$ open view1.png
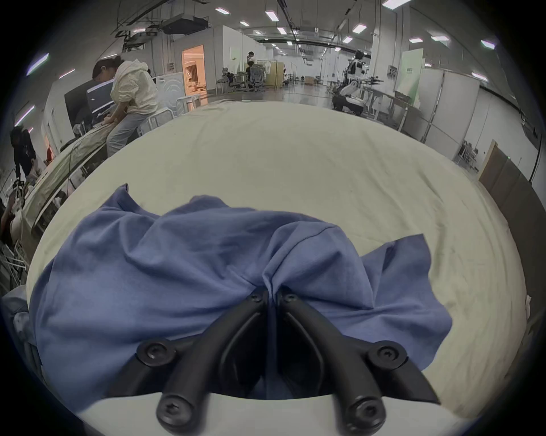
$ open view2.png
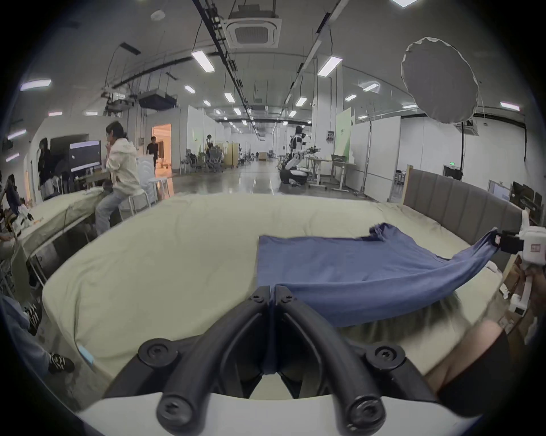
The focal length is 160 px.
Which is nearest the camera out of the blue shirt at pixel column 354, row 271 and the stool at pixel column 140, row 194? blue shirt
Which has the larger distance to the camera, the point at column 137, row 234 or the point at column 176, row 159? point at column 176, row 159
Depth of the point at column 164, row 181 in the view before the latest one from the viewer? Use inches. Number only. 8.3
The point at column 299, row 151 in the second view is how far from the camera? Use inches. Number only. 150.4
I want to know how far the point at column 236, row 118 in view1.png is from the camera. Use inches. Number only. 17.2
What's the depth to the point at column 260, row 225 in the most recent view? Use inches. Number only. 25.3
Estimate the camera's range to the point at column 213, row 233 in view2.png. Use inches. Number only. 22.0
